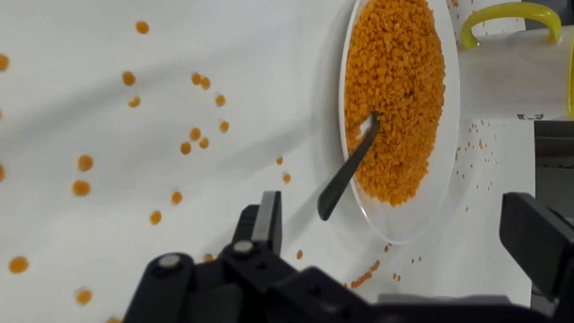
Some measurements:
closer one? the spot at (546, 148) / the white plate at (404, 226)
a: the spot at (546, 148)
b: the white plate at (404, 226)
b: the white plate at (404, 226)
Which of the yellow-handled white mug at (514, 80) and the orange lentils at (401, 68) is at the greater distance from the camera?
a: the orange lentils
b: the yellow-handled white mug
b: the yellow-handled white mug
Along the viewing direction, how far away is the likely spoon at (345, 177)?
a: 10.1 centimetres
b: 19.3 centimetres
b: 19.3 centimetres
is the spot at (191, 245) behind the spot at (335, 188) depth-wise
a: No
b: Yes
a: No
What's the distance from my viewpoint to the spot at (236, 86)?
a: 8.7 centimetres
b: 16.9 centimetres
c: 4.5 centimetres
b: 16.9 centimetres
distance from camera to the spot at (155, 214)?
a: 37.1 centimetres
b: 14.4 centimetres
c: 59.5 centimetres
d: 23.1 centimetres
b: 14.4 centimetres
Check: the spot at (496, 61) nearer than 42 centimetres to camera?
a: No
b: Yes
b: Yes
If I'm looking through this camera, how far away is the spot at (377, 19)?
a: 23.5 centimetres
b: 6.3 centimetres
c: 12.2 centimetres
a: 23.5 centimetres
